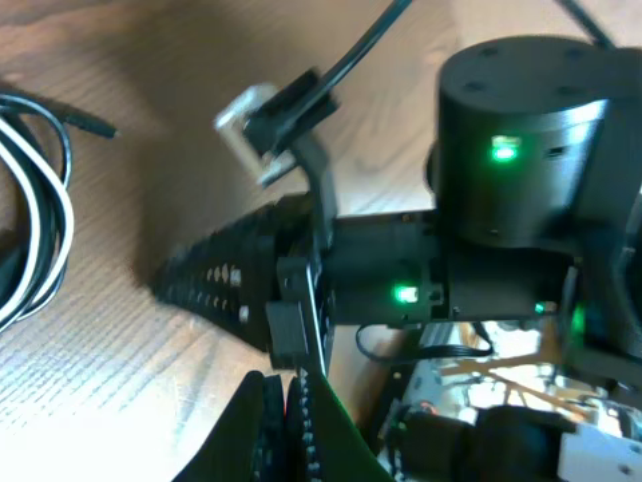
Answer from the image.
1. Distance of the spot at x=499, y=52 from the lens?
162 mm
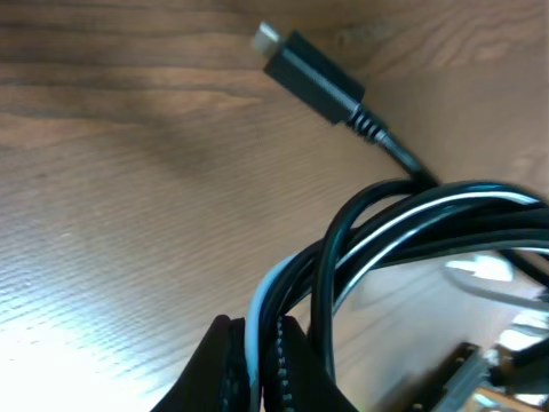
2. Distance of the spot at x=7, y=327 from the lens?
194 mm
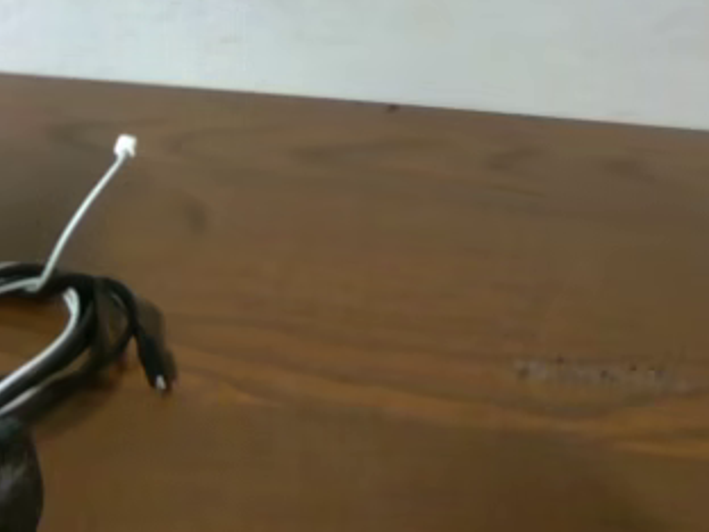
3. Distance of the spot at x=142, y=201 from the lens?
475 mm
